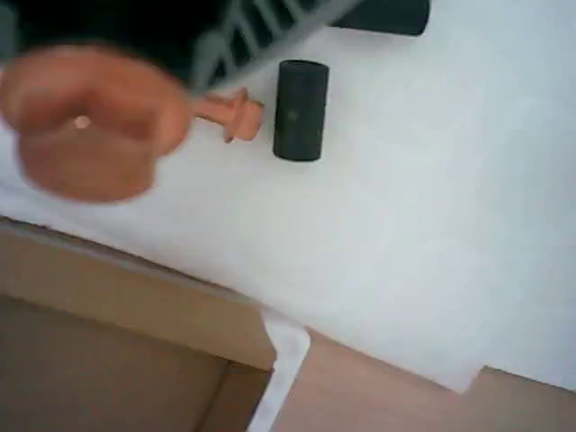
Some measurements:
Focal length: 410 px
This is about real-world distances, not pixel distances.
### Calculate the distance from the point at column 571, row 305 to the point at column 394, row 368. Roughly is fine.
13 centimetres

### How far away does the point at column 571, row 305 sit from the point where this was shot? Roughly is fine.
28 centimetres

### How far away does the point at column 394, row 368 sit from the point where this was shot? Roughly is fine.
28 centimetres

